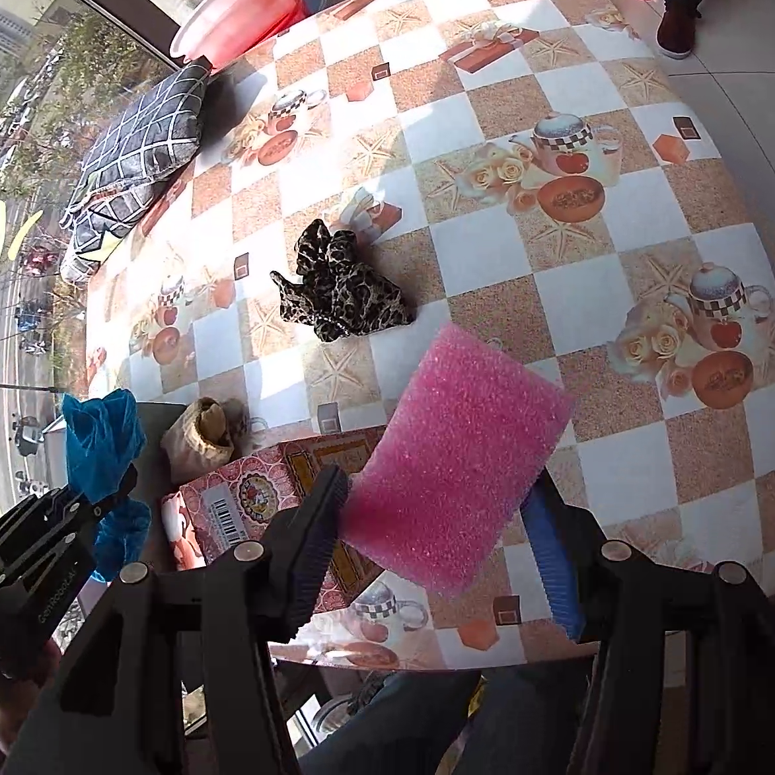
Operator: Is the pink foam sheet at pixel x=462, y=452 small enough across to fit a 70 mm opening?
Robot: yes
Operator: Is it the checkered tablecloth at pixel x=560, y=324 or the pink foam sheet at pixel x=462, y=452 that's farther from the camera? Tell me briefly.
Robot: Probably the checkered tablecloth.
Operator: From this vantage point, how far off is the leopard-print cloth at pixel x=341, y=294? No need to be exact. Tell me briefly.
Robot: 281 mm, roughly.
